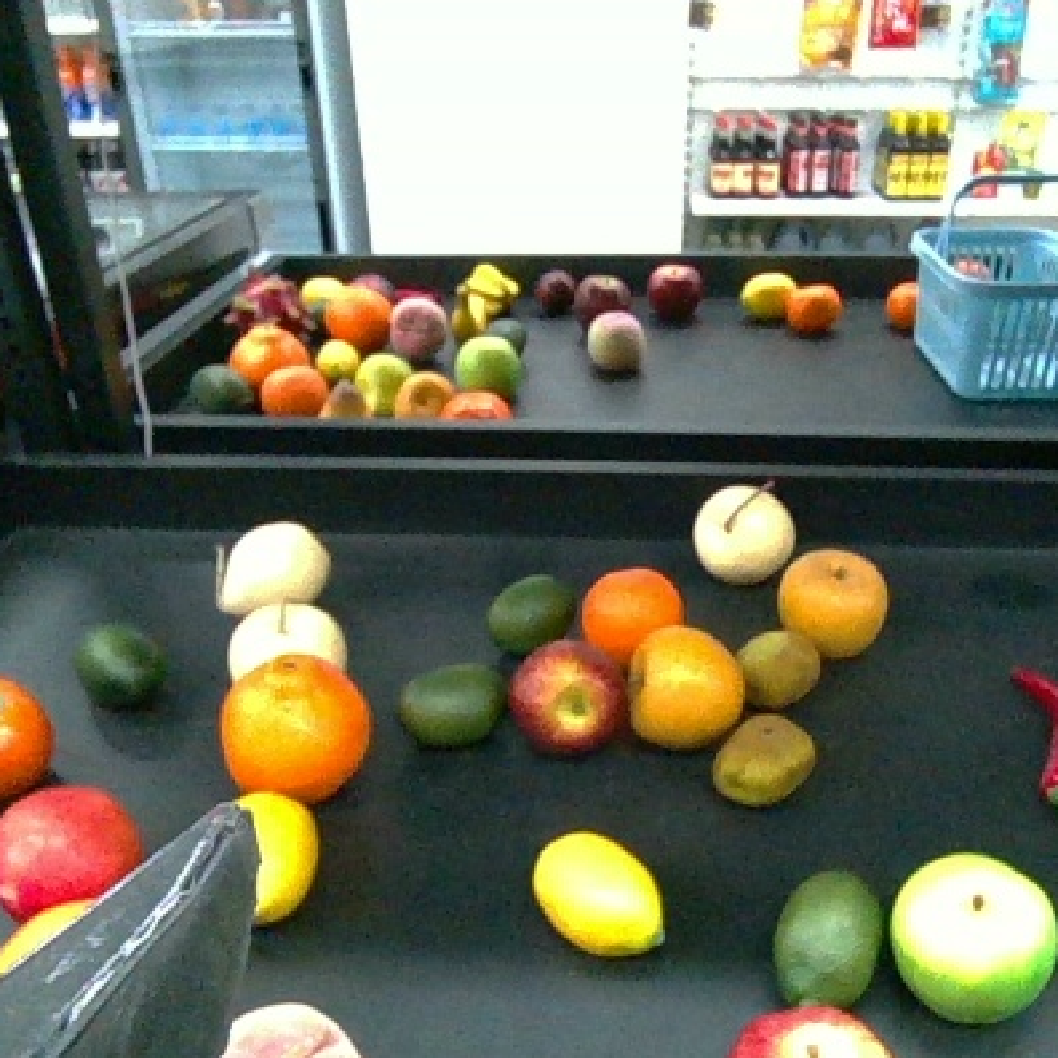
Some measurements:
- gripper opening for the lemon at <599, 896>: 2.5 in
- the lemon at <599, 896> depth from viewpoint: 23.5 in
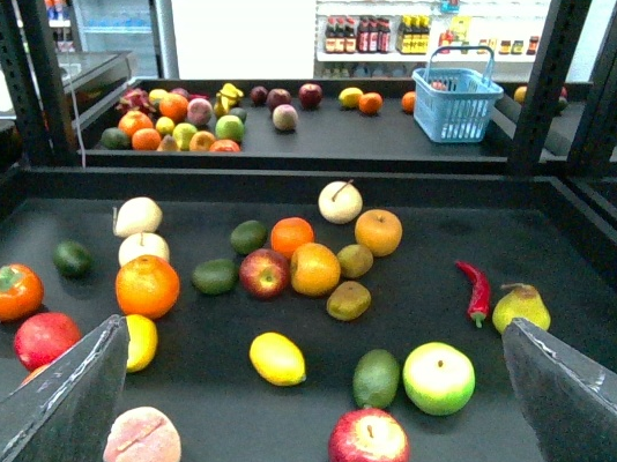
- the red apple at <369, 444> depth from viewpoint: 18.6 in
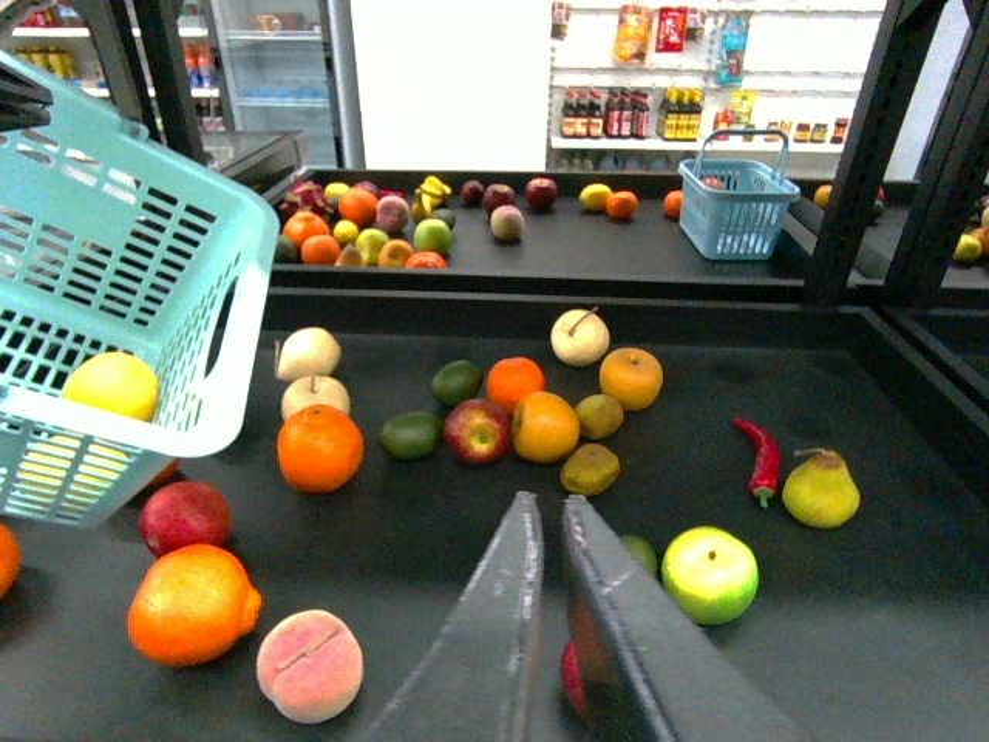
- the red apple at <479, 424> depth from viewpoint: 29.2 in
